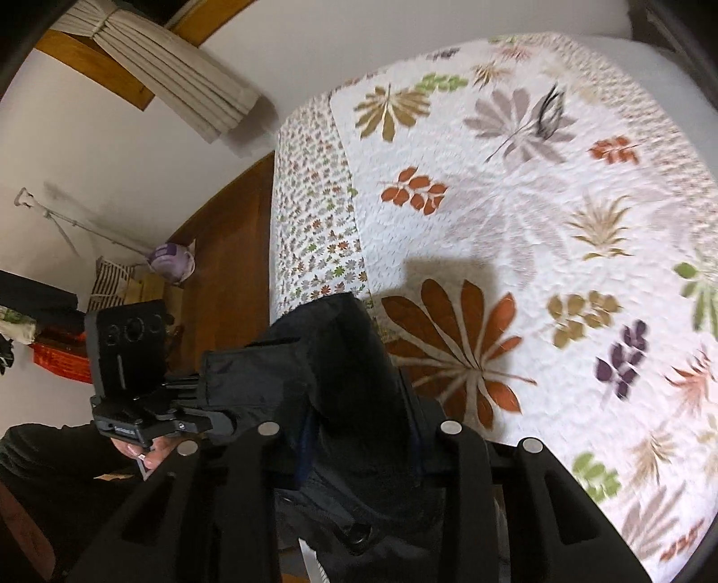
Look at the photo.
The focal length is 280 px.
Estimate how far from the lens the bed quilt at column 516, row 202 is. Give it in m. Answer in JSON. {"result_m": 0.261}
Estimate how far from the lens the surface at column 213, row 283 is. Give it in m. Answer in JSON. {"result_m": 1.376}
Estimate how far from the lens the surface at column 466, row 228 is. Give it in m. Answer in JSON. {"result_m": 0.279}
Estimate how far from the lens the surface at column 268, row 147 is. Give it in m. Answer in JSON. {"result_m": 1.134}
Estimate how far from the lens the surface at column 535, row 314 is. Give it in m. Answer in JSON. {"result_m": 0.231}
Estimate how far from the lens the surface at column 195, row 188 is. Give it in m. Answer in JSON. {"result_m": 1.235}
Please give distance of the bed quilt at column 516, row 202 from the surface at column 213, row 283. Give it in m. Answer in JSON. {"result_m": 1.481}
